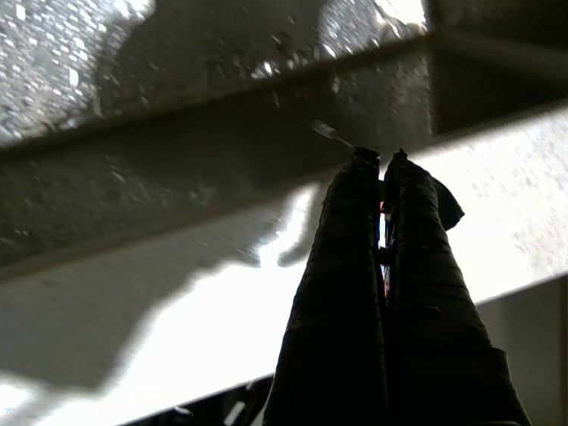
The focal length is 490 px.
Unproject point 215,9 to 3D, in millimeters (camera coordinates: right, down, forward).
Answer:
(-50, -151, 372)

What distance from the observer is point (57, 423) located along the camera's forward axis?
0.850 feet

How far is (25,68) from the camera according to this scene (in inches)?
15.18

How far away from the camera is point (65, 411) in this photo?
256 mm

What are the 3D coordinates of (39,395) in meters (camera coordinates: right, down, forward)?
(-0.117, 0.088, 0.249)

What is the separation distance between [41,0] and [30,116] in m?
0.087

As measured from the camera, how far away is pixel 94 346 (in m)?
0.243

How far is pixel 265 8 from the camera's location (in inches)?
14.65

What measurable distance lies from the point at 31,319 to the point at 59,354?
0.022 metres

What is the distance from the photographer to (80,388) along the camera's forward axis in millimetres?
251

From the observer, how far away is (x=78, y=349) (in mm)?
242

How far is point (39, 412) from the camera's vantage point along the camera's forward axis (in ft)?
0.833

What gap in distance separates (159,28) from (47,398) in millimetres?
261

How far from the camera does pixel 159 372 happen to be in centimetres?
25.5

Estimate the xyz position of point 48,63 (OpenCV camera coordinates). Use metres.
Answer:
(-0.175, -0.112, 0.385)

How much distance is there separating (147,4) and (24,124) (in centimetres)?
13.4
